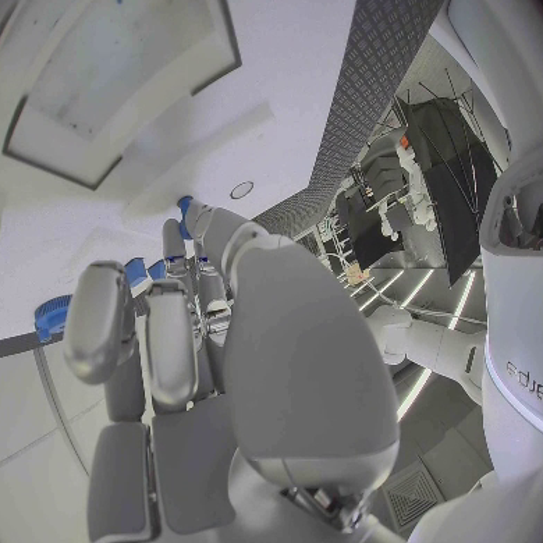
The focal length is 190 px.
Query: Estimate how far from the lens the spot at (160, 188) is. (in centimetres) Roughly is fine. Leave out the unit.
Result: 10
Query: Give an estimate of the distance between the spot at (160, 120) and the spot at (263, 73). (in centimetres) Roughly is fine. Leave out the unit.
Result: 5
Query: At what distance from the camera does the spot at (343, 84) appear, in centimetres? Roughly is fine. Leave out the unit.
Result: 11
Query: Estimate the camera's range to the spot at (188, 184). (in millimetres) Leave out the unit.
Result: 114
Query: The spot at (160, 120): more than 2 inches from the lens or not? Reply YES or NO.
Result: YES
